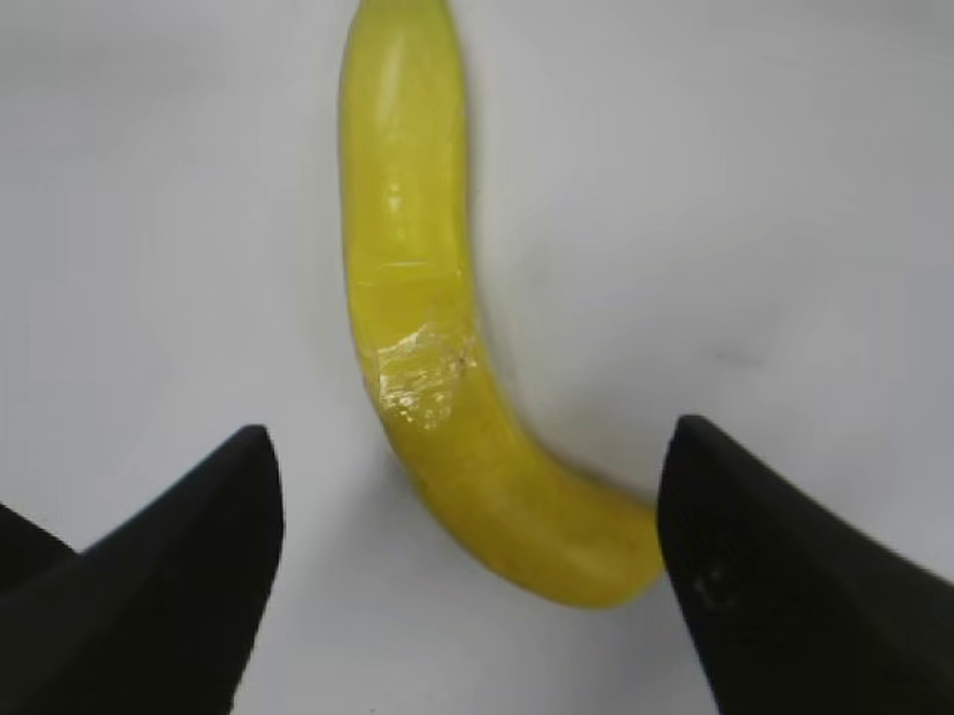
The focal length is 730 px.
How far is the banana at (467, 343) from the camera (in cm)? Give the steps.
True span ≈ 15.4 cm
Opposite edges: (347, 48), (573, 603)
Span in pixels = √((573 - 347)² + (603 - 48)²) = 599 px
Depth = focal length × true span / span in pixels = 730 × 15.4 / 599 = 18.8 cm
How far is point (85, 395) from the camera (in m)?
0.218
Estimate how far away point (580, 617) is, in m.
0.224
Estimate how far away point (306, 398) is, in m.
0.215
